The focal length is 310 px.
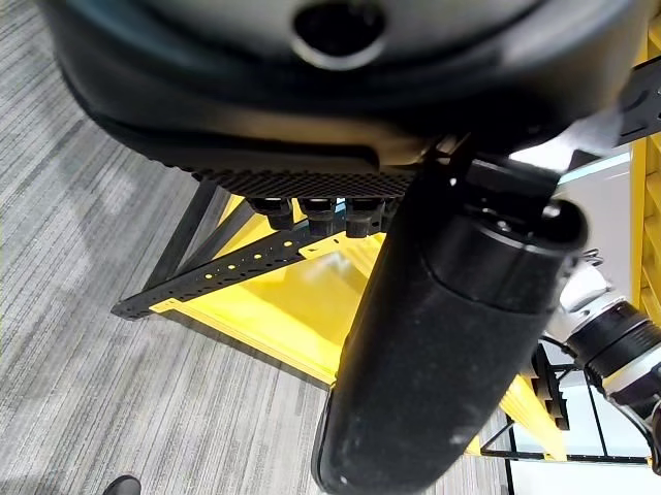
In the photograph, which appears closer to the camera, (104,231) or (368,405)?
(368,405)

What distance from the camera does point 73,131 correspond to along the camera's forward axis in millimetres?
625

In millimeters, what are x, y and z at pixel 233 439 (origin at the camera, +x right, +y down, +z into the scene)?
(-261, 427, 749)

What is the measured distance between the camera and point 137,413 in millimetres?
613

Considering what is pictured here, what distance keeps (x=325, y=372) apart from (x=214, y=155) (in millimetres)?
806

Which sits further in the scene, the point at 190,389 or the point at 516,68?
the point at 190,389

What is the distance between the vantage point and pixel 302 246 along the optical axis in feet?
1.24

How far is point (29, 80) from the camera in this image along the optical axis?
22.77 inches

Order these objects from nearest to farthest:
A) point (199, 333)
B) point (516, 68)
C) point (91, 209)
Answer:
point (516, 68)
point (91, 209)
point (199, 333)

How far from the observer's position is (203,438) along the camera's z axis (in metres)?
0.70

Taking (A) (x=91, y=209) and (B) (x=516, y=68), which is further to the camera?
(A) (x=91, y=209)

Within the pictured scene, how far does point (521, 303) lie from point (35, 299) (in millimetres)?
733

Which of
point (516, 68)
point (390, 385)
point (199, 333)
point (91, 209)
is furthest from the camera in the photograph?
point (199, 333)

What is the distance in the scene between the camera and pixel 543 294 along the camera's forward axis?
6.3 centimetres

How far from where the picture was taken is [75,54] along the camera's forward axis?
0.04 meters

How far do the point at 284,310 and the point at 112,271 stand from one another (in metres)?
0.36

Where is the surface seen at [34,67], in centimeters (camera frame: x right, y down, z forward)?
(-59.4, -37.3, 58.8)

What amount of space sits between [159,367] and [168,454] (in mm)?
174

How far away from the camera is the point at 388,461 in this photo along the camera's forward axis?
0.09 m

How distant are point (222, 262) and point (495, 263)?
423mm

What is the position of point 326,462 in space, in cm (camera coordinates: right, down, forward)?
(-0.5, 6.4, 10.0)

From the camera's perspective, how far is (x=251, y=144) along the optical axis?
0.06 m

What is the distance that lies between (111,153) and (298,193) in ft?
2.59
